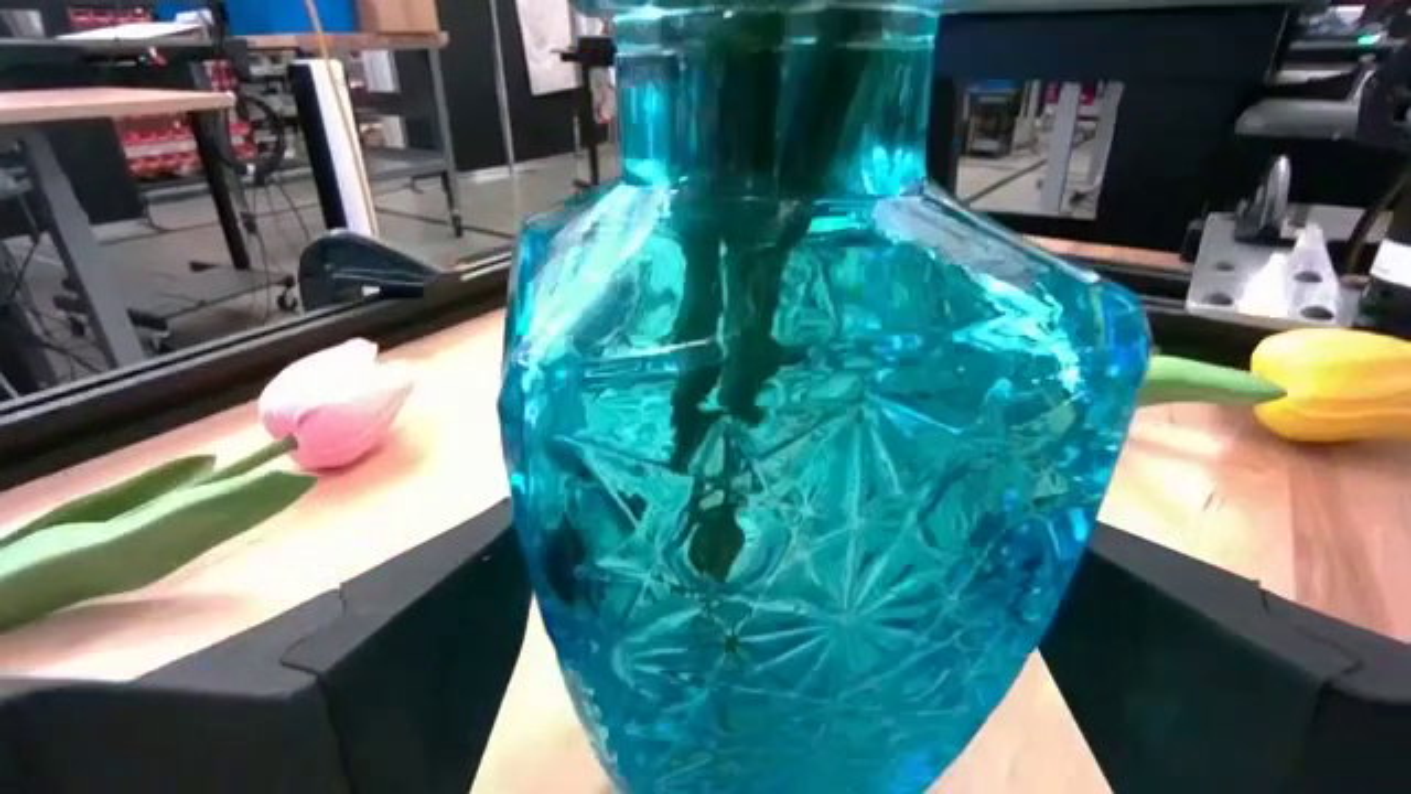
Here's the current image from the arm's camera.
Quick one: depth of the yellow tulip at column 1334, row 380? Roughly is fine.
21 cm
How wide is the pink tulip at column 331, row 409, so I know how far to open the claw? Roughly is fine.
4 cm
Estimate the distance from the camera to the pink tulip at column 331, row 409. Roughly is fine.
21 cm
